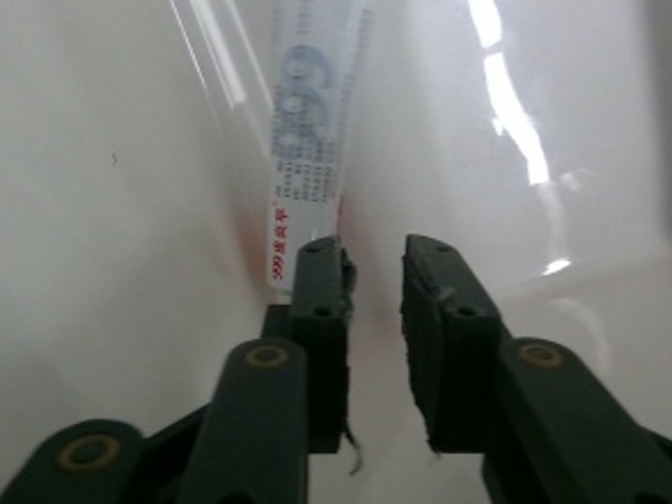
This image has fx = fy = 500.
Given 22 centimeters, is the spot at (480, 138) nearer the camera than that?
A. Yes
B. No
A.
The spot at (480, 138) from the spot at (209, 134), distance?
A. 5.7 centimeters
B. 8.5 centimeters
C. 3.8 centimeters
B.
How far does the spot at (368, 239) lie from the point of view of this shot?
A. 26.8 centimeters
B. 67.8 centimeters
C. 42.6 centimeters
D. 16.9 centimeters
D.
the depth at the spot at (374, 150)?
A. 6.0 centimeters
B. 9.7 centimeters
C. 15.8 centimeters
C.
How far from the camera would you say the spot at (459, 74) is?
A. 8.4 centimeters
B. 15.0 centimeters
B.
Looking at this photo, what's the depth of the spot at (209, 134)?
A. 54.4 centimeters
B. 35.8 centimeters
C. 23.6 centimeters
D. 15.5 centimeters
D.
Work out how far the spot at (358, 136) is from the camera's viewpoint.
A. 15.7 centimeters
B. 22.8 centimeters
A.
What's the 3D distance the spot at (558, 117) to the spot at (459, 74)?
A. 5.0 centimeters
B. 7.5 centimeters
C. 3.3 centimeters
C.
